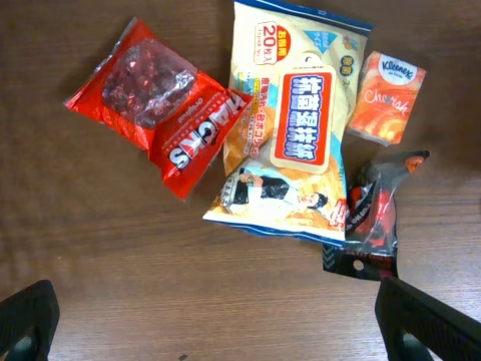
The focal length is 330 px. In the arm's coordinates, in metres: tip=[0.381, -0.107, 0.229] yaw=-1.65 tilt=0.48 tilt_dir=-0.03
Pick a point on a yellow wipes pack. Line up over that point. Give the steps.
Yellow wipes pack: pixel (300, 44)
Spot straight below the gripper: (222, 224)
Error right in the picture ≈ 0.067 m
Error up in the picture ≈ 0.164 m
Picture right, in the arm's axes = (cos(yaw), sin(yaw)) = (cos(-1.65), sin(-1.65)) = (-0.079, -0.997)
Picture up, in the arm's axes = (-sin(yaw), cos(yaw)) = (0.997, -0.079)
Move = error right × picture right + error up × picture up = 0.067 × (-0.079, -0.997) + 0.164 × (0.997, -0.079) = (0.158, -0.080) m
Target = tip + move = (0.381, -0.107) + (0.158, -0.080) = (0.539, -0.187) m
Distance to move = √(0.158² + (-0.080)²) = 0.177 m
Lined up already (within 0.02 m)? 0.177 ≥ 0.02, so no
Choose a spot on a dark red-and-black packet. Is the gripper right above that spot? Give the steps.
Dark red-and-black packet: pixel (364, 260)
Spot straight below the gripper: (222, 224)
Error right in the picture ≈ 0.139 m
Error up in the picture ≈ -0.037 m
Picture right, in the arm's axes = (cos(yaw), sin(yaw)) = (cos(-1.65), sin(-1.65)) = (-0.079, -0.997)
Picture up, in the arm's axes = (-sin(yaw), cos(yaw)) = (0.997, -0.079)
Move = error right × picture right + error up × picture up = 0.139 × (-0.079, -0.997) + (-0.037) × (0.997, -0.079) = (-0.048, -0.136) m
Target = tip + move = (0.381, -0.107) + (-0.048, -0.136) = (0.333, -0.243) m
Distance to move = √((-0.048)² + (-0.136)²) = 0.144 m
Lined up (within 0.02 m)? 0.144 ≥ 0.02, so no
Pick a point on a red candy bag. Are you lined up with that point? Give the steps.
Red candy bag: pixel (148, 94)
Spot straight below the gripper: (222, 224)
Error right in the picture ≈ -0.070 m
Error up in the picture ≈ 0.117 m
Picture right, in the arm's axes = (cos(yaw), sin(yaw)) = (cos(-1.65), sin(-1.65)) = (-0.079, -0.997)
Picture up, in the arm's axes = (-sin(yaw), cos(yaw)) = (0.997, -0.079)
Move = error right × picture right + error up × picture up = -0.070 × (-0.079, -0.997) + 0.117 × (0.997, -0.079) = (0.122, 0.061) m
Target = tip + move = (0.381, -0.107) + (0.122, 0.061) = (0.503, -0.046) m
Distance to move = √(0.122² + 0.061²) = 0.136 m
Lined up (within 0.02 m)? 0.136 ≥ 0.02, so no
